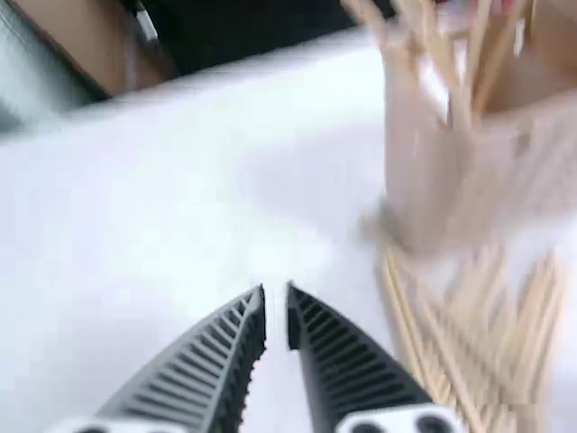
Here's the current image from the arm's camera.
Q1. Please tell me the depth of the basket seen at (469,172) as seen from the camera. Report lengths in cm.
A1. 20.9 cm.

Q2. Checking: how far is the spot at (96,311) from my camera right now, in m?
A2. 0.337 m.

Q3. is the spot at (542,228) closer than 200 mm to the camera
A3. No.

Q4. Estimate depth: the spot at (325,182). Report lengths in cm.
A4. 35.6 cm.

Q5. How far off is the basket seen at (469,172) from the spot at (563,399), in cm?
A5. 14.8 cm.

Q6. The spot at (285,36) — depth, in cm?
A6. 68.4 cm.

